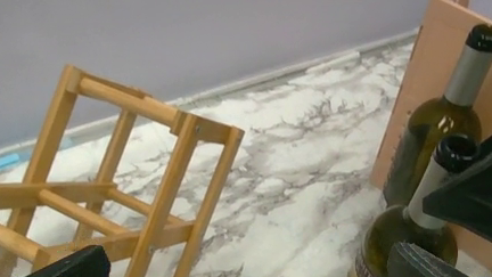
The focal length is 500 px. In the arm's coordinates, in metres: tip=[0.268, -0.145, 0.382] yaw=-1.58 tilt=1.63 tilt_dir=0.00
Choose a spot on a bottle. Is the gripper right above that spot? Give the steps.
Bottle: pixel (442, 117)
Going straight down, the gripper lands: below the picture
Offset right in the picture ≈ 0.185 m
Offset up in the picture ≈ 0.282 m
Picture right, in the arm's axes = (cos(yaw), sin(yaw)) = (cos(-1.58), sin(-1.58)) = (-0.009, -1.000)
Picture up, in the arm's axes = (-sin(yaw), cos(yaw)) = (1.000, -0.009)
Move = offset right * picture right + offset up * picture up = 0.185 * (-0.009, -1.000) + 0.282 * (1.000, -0.009) = (0.280, -0.188) m
Target = tip + move = (0.268, -0.145) + (0.280, -0.188) = (0.548, -0.333) m
Distance to move = sqrt(0.280^2 + (-0.188)^2) = 0.337 m
Lined up (within 0.02 m)? 0.337 >= 0.02, so no
